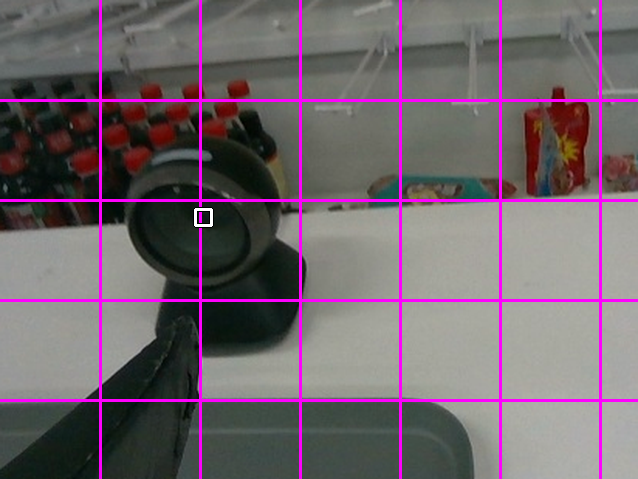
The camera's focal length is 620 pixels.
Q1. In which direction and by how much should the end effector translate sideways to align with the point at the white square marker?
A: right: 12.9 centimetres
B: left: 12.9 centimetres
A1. B: left: 12.9 centimetres

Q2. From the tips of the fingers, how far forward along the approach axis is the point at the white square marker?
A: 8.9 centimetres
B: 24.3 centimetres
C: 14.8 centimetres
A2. B: 24.3 centimetres

